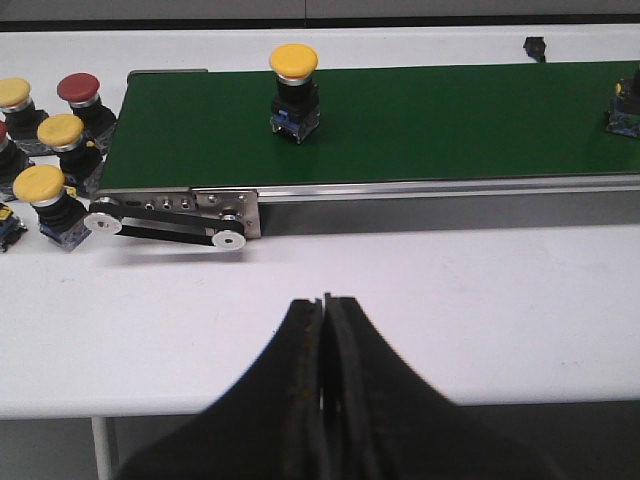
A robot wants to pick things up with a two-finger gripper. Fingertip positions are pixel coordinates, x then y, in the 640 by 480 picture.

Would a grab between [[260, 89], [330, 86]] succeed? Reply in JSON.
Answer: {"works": true}

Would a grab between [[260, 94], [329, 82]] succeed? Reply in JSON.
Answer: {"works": true}

